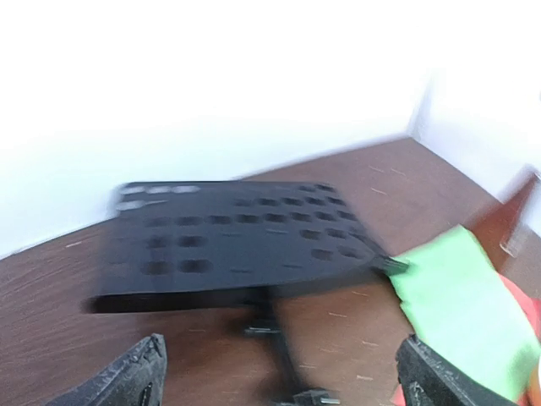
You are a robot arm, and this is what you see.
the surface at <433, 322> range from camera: 34.7 cm
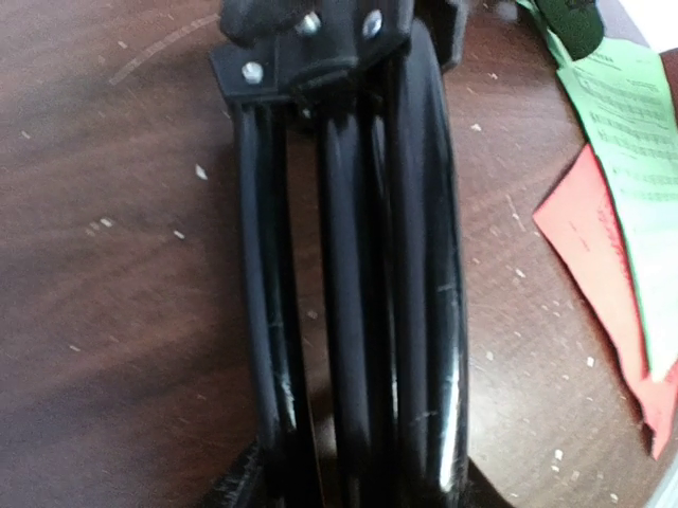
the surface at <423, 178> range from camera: 6.0 cm
